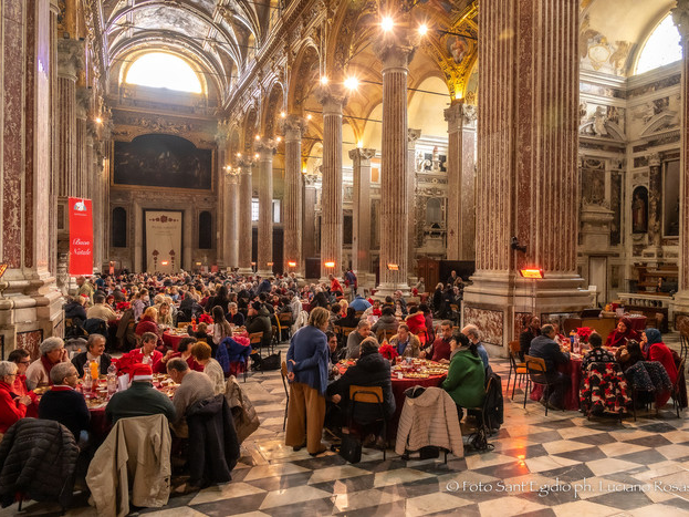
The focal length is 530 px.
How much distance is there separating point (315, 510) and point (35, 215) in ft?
15.4

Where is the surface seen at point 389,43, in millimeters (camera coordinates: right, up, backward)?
(1183, 5597, -13937)

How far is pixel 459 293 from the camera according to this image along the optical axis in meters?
15.4

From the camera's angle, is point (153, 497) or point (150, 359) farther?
point (150, 359)

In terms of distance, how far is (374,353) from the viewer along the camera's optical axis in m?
4.83

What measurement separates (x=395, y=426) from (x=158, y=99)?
111ft

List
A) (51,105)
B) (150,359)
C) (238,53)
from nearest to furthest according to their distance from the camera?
(150,359) → (51,105) → (238,53)

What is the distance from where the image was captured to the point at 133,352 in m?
5.54

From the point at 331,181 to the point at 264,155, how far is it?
8736mm

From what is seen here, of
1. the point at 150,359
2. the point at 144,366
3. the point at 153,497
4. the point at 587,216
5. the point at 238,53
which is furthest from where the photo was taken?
the point at 238,53

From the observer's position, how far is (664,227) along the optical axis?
54.3ft

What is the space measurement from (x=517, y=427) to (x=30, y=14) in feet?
23.8

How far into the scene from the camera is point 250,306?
9.53 metres

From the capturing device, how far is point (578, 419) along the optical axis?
6.05 metres

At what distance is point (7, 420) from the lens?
4003 mm

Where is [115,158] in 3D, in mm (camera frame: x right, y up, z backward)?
(-14249, 6199, -33385)

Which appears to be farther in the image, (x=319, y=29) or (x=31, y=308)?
(x=319, y=29)

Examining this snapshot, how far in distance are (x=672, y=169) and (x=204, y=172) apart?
2764 cm

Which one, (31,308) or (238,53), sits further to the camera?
(238,53)

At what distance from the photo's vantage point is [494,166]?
29.7 ft

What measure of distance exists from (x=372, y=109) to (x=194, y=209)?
14358 mm

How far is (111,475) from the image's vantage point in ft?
12.0

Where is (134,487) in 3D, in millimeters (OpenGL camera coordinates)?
(-1492, -1626, -3808)
